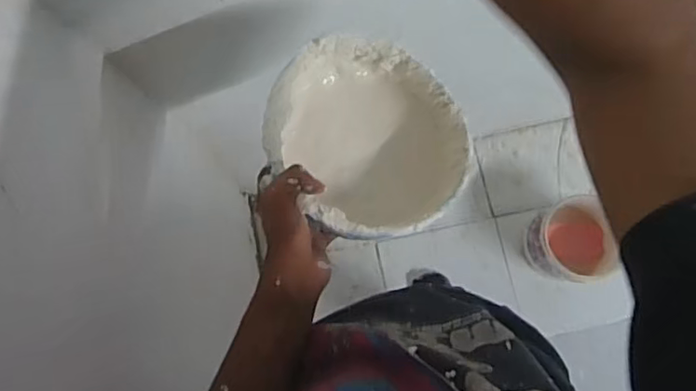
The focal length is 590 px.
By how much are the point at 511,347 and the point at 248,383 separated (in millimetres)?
198

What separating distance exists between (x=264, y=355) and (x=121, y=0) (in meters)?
0.34

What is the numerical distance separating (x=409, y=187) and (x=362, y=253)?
833 mm

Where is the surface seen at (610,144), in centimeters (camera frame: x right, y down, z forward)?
(11.4, -2.2, 25.7)

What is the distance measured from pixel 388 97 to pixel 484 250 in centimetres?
84.6

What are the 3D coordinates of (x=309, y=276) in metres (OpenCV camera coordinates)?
(-0.031, 0.066, 0.487)

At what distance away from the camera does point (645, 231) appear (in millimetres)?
247

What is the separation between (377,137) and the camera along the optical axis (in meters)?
0.58

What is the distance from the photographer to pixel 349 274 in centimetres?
141.8

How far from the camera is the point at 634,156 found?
9.87 inches

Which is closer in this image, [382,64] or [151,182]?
[382,64]

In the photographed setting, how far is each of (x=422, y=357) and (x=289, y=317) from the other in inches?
5.54

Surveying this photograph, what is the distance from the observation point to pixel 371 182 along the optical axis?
0.58 metres

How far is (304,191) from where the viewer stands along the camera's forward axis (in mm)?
483

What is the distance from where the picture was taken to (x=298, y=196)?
19.16 inches

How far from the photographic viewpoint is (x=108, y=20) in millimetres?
546

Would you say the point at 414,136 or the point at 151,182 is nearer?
the point at 414,136

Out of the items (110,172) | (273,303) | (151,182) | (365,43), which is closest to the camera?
(273,303)

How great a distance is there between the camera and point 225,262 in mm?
655

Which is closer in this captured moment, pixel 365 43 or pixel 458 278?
pixel 365 43

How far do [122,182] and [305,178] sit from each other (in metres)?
0.27

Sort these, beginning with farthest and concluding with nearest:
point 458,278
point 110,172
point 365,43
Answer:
point 458,278 → point 110,172 → point 365,43

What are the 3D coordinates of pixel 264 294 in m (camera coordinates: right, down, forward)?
(-0.067, 0.079, 0.479)
